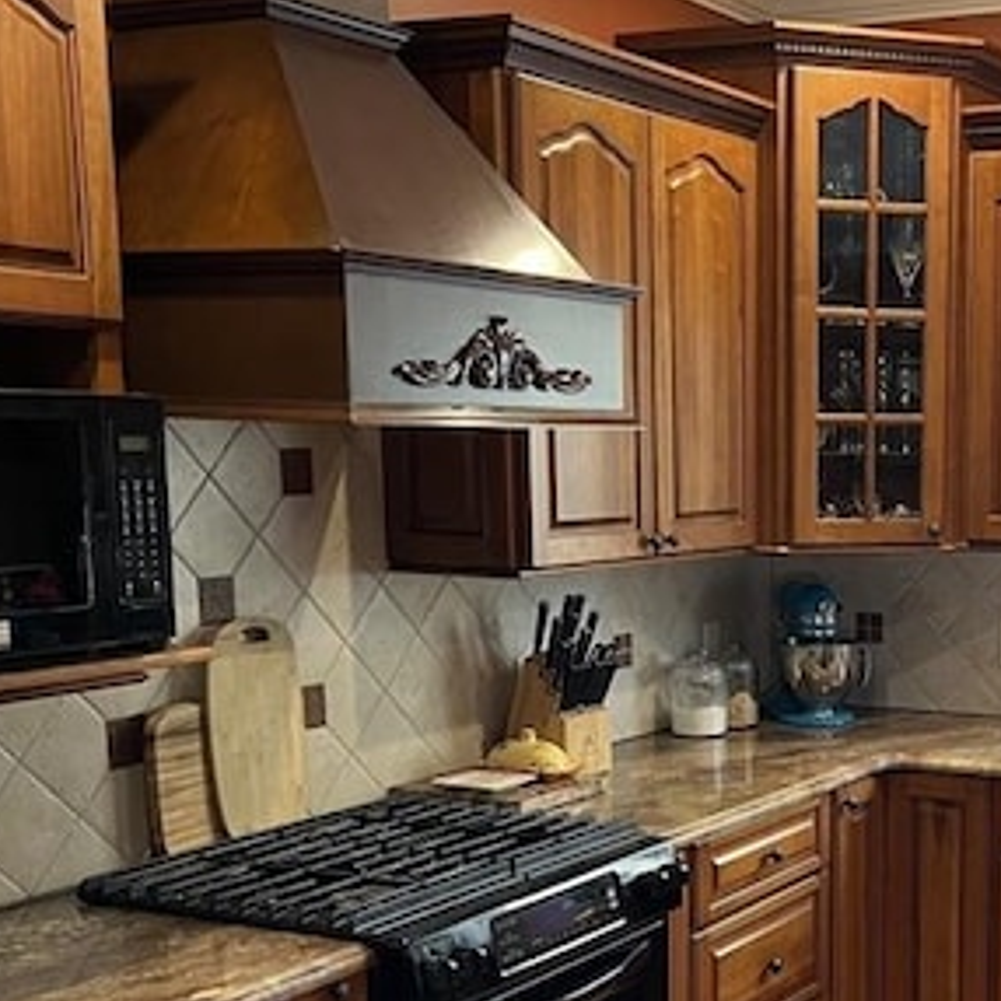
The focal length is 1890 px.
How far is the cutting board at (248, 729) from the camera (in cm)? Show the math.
Opposite edges: (243, 621), (262, 831)
Physical span ≈ 35.7 cm
Apparent span = √((262 - 243)² + (831 - 621)²) = 211 px
Depth = focal length × physical span / apparent span = 1890 × 35.7 / 211 = 319.8 cm
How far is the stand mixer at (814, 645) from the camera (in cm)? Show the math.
Opposite edges: (824, 582), (814, 729)
Physical span ≈ 36.0 cm
Apparent span = √((824 - 814)² + (729 - 582)²) = 147 px
Depth = focal length × physical span / apparent span = 1890 × 36.0 / 147 = 462.9 cm
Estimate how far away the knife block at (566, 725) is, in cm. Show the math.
Opposite edges: (509, 697), (613, 759)
Physical span ≈ 24.5 cm
Apparent span = √((613 - 509)² + (759 - 697)²) = 121 px
Depth = focal length × physical span / apparent span = 1890 × 24.5 / 121 = 382.7 cm
